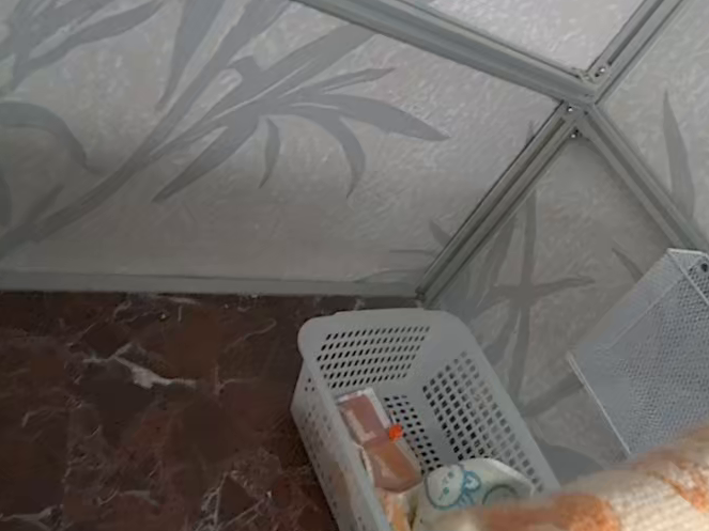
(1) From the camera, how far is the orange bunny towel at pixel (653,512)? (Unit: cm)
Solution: Approximately 14.1 cm
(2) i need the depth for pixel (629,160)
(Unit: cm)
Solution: Approximately 87.3 cm
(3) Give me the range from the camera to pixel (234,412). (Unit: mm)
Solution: Approximately 791 mm
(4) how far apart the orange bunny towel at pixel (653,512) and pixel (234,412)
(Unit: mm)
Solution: Approximately 681 mm
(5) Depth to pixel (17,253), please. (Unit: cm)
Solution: Approximately 77.7 cm
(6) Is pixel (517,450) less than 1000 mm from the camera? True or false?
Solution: True
